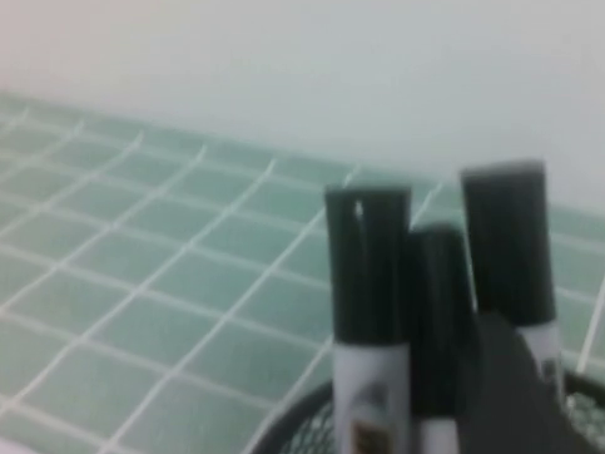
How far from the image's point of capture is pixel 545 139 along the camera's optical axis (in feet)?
1.34

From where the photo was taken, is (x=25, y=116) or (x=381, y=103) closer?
(x=381, y=103)

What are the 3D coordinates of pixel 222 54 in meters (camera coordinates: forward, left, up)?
(0.459, 0.049, 0.105)

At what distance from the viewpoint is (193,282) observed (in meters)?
0.39

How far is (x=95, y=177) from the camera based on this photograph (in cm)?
49.6

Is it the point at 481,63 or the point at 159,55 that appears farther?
the point at 159,55

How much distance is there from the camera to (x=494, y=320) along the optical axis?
0.359ft

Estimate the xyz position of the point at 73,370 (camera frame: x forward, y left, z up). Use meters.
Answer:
(0.336, 0.101, -0.064)

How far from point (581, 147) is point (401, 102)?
0.10 metres

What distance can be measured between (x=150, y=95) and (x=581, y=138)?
0.28 metres

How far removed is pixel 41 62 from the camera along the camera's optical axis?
52.0 cm

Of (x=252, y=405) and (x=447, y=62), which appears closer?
(x=252, y=405)

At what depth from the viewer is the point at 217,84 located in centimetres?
47.8

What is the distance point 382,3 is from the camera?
15.45 inches

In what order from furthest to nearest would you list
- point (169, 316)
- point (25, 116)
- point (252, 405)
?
1. point (25, 116)
2. point (169, 316)
3. point (252, 405)

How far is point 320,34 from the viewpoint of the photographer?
41.9 centimetres

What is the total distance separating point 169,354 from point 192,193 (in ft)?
0.50

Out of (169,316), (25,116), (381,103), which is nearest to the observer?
(169,316)

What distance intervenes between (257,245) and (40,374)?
13.4cm

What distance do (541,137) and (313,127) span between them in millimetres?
136

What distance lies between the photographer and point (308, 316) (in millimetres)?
362

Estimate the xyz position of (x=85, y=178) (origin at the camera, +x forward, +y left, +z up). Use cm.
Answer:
(49.5, 14.2, 3.2)

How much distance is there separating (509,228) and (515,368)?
54 mm
